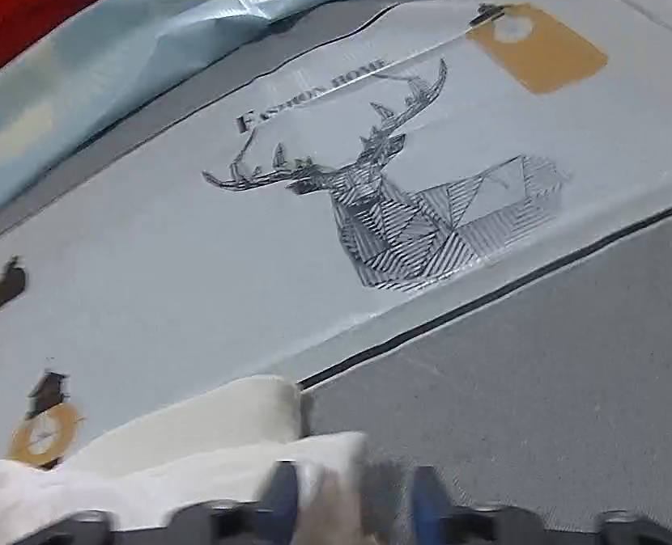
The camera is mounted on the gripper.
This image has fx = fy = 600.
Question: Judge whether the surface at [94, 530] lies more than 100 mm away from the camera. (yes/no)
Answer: No.

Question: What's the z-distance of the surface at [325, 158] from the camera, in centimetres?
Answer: Close to 38.6 cm.

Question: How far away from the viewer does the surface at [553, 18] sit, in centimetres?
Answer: Depth: 40.7 cm.

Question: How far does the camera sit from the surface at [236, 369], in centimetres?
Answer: Roughly 29.8 cm.

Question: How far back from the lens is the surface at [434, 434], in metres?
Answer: It's 0.232 m away.

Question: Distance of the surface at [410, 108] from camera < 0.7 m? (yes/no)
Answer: Yes.

